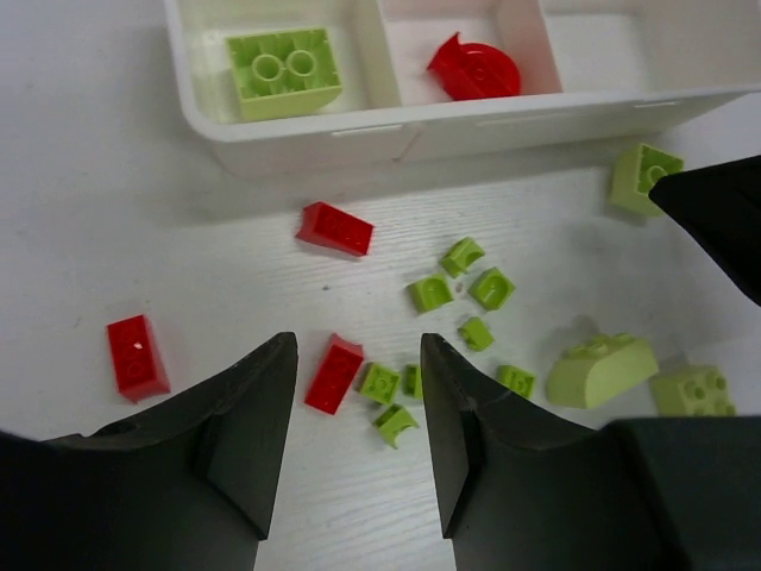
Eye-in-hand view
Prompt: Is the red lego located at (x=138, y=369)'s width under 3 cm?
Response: yes

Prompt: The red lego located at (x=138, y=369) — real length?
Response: Roughly 3.4 cm at its longest.

